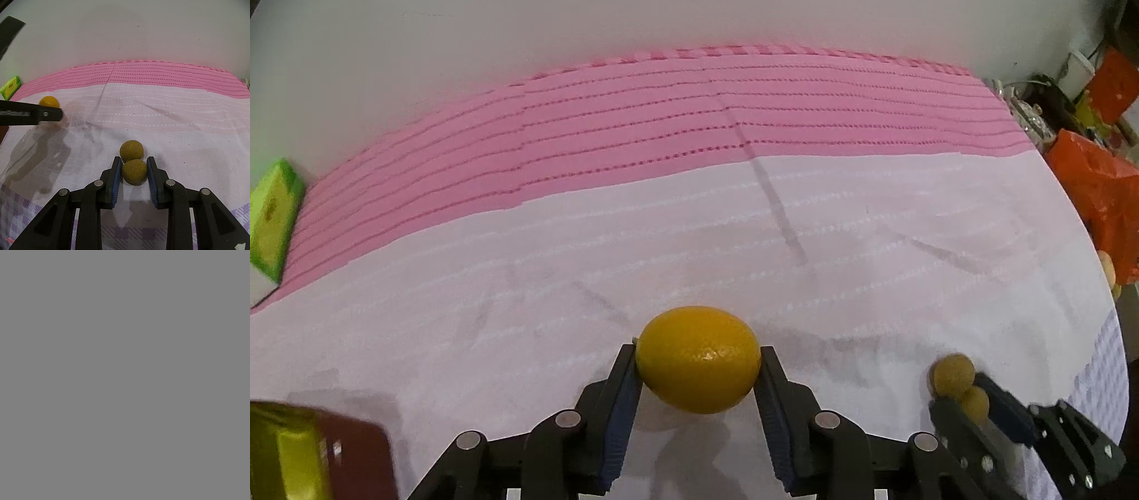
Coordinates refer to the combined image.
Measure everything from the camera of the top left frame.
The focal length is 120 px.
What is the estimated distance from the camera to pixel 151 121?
0.17m

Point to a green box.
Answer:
[9,87]

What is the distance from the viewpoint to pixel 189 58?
30.8 cm

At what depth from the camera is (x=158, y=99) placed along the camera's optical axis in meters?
0.20

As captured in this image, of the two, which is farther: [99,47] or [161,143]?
[99,47]

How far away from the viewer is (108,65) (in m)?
0.32

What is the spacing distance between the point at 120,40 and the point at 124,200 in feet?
1.25

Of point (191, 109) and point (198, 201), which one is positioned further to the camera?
point (191, 109)

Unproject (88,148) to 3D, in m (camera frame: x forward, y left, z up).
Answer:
(0.141, 0.045, -0.028)

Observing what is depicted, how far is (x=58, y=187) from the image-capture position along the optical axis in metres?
0.11

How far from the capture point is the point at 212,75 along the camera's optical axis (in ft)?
0.88

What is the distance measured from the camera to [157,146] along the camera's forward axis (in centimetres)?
13.8

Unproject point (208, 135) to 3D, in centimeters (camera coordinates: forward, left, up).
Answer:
(14.2, -12.2, -1.4)

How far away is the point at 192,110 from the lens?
17.8 centimetres

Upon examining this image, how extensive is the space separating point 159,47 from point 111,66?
0.526ft

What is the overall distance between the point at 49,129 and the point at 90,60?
278 mm

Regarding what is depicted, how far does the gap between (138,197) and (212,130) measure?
0.482 feet

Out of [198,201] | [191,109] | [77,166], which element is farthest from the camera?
[191,109]
